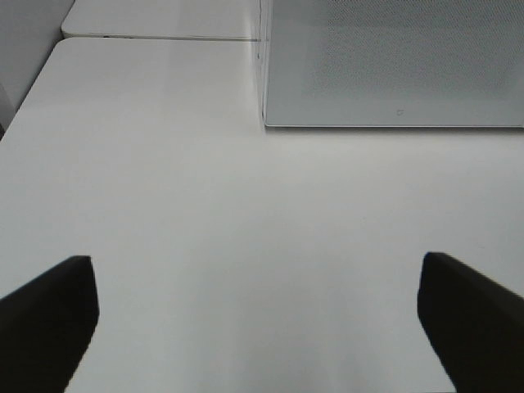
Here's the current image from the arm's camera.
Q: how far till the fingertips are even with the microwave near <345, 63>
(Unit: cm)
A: 34.7 centimetres
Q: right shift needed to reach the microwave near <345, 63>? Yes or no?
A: yes
